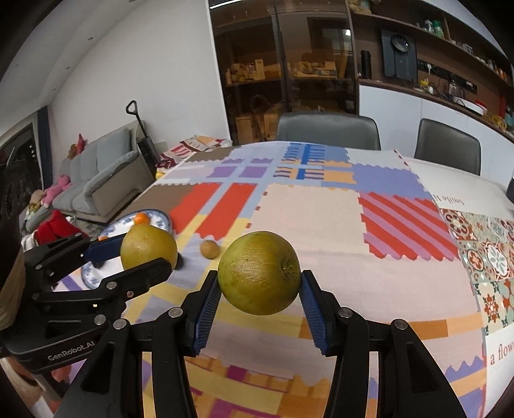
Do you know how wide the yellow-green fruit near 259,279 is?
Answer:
4.4 centimeters.
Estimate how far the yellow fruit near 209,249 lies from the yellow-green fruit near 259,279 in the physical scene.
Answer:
19.2 centimeters.
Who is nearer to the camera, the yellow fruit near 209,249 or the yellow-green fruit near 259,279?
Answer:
The yellow-green fruit.
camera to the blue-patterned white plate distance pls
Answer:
27.5 centimeters.
